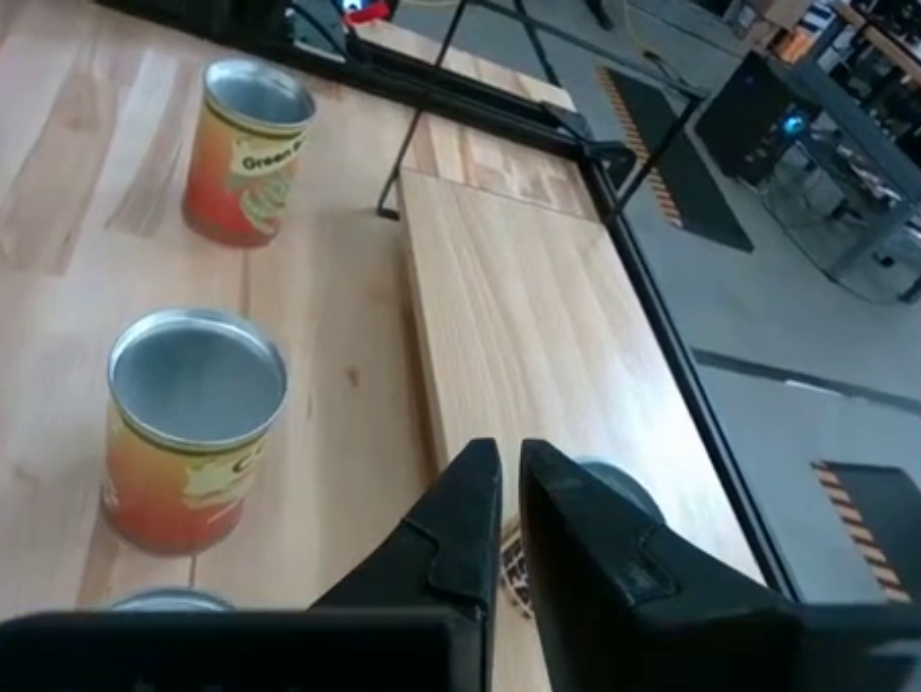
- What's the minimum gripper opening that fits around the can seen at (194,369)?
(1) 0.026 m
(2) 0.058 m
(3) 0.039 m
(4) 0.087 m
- (2) 0.058 m
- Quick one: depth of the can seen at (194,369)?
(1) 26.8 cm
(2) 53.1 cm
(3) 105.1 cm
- (1) 26.8 cm
